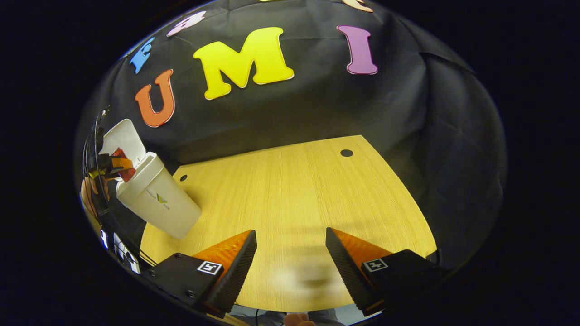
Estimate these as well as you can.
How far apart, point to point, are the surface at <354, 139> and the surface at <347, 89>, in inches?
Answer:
10.9 in.
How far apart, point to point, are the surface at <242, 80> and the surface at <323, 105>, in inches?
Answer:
12.9 in.
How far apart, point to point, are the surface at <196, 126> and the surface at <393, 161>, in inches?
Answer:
42.1 in.
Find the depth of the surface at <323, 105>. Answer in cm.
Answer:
51.7 cm.
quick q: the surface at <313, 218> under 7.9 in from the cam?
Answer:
Nope.
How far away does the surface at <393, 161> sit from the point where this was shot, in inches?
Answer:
28.5 in.
